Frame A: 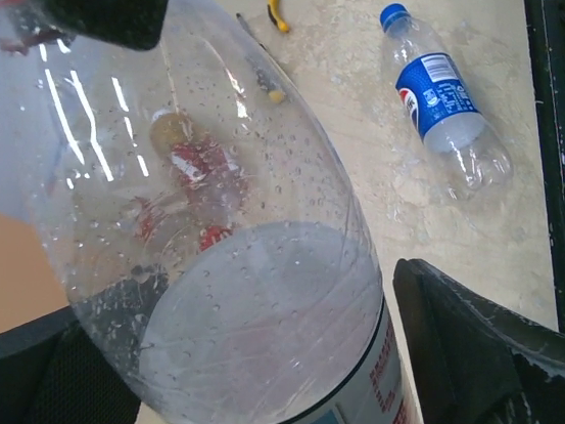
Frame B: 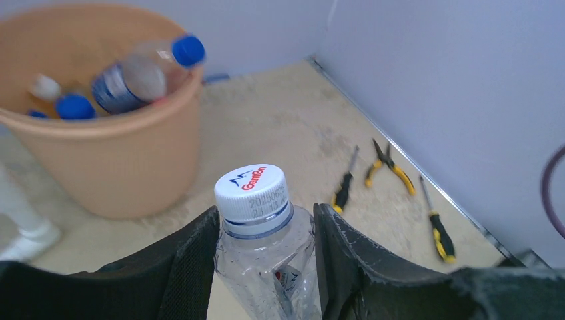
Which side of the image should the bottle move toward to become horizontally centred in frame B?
right

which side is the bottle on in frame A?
right

